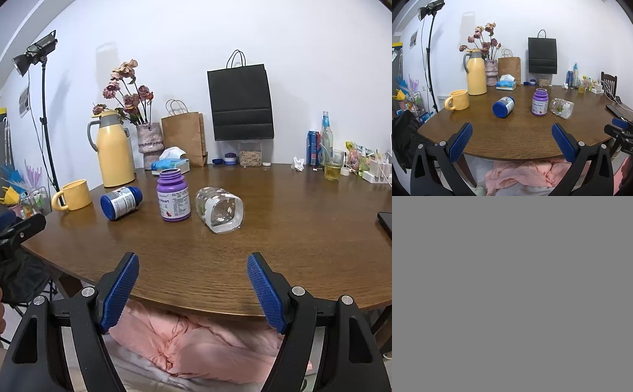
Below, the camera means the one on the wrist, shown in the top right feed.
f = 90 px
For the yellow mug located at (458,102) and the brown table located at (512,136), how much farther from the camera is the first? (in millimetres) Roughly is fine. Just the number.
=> 125
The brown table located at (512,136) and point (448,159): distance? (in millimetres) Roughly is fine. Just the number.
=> 224
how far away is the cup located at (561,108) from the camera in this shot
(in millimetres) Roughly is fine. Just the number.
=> 325
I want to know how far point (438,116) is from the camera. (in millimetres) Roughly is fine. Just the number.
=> 328
